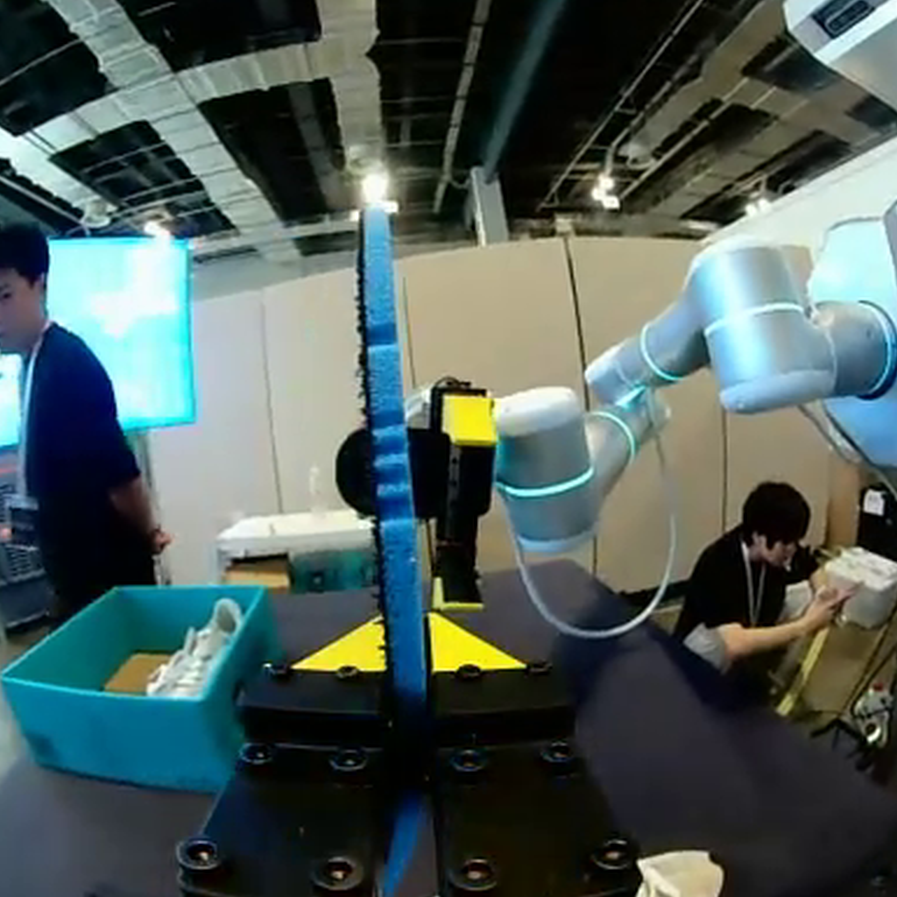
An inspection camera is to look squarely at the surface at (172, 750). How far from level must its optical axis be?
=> 2°
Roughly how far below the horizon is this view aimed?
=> 6°
